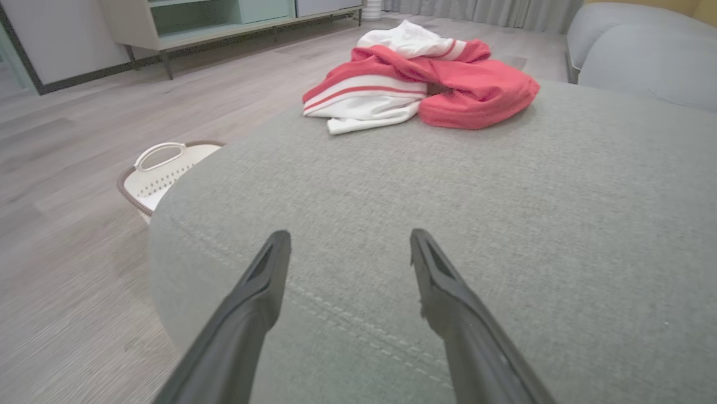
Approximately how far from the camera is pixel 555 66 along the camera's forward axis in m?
1.976

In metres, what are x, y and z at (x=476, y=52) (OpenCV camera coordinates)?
(0.117, -0.148, 0.308)

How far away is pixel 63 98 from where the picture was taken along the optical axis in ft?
4.297

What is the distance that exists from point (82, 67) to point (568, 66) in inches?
104.68

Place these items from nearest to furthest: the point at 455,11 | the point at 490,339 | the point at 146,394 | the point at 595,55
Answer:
the point at 490,339
the point at 146,394
the point at 595,55
the point at 455,11

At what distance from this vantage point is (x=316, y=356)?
0.163 metres

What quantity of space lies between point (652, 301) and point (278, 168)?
0.246 meters

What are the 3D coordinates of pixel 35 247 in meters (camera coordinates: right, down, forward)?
(-0.721, 0.101, 0.622)

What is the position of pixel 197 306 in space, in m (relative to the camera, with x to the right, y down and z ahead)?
(-0.118, 0.077, 0.214)

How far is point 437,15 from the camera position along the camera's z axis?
344.5 centimetres

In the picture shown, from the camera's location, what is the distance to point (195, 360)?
2.28 inches

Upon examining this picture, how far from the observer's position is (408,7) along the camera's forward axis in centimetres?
355.0

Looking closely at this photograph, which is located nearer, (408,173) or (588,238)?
(588,238)

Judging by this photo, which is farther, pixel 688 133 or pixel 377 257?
pixel 688 133

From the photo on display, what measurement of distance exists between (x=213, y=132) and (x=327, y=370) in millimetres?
1097

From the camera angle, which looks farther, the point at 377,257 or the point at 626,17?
the point at 626,17

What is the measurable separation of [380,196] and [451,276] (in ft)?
0.433

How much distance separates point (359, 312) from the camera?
158 mm

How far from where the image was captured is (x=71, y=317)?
0.503 meters

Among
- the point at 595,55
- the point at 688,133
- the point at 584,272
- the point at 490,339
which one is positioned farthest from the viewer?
the point at 595,55

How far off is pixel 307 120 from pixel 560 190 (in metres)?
0.227

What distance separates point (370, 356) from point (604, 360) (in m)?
0.107

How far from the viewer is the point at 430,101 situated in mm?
279
